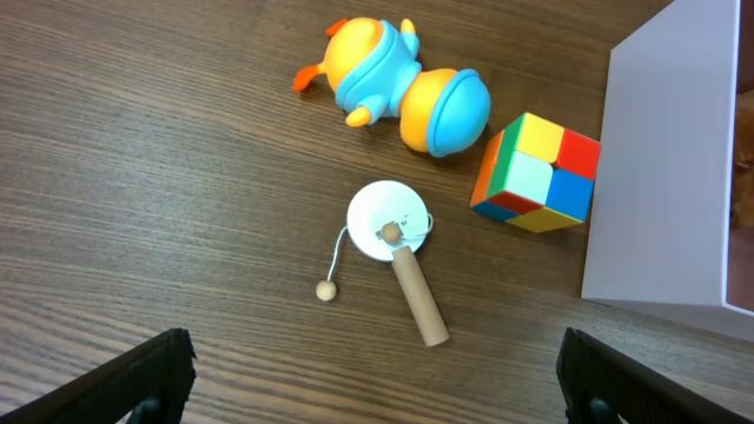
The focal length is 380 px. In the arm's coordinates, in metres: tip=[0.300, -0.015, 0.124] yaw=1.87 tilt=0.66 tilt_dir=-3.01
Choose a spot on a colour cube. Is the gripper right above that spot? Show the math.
Colour cube: at (535, 183)
Going straight down, the gripper lands at: (346, 313)
Gap right in the picture ≈ 0.100 m
Gap up in the picture ≈ 0.072 m
Picture right, in the arm's axes = (cos(yaw), sin(yaw)) = (cos(1.87), sin(1.87)) = (-0.295, 0.956)
Picture up, in the arm's axes = (-sin(yaw), cos(yaw)) = (-0.956, -0.295)
Move = gap right × picture right + gap up × picture up = 0.100 × (-0.295, 0.956) + 0.072 × (-0.956, -0.295) = (-0.098, 0.074) m
Target = tip + move = (0.300, -0.015) + (-0.098, 0.074) = (0.202, 0.059) m
Length of the move = √((-0.098)² + 0.074²) = 0.123 m
Lined up (within 0.02 m)? 0.123 ≥ 0.02, so no
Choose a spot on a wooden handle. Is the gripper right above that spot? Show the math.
Wooden handle: at (412, 280)
Going straight down, the gripper lands at: (346, 313)
Gap right in the picture ≈ 0.038 m
Gap up in the picture ≈ 0.020 m
Picture right, in the arm's axes = (cos(yaw), sin(yaw)) = (cos(1.87), sin(1.87)) = (-0.295, 0.956)
Picture up, in the arm's axes = (-sin(yaw), cos(yaw)) = (-0.956, -0.295)
Move = gap right × picture right + gap up × picture up = 0.038 × (-0.295, 0.956) + 0.020 × (-0.956, -0.295) = (-0.030, 0.030) m
Target = tip + move = (0.300, -0.015) + (-0.030, 0.030) = (0.270, 0.015) m
Length of the move = √((-0.030)² + 0.030²) = 0.042 m
Lined up (within 0.02 m)? 0.042 ≥ 0.02, so no
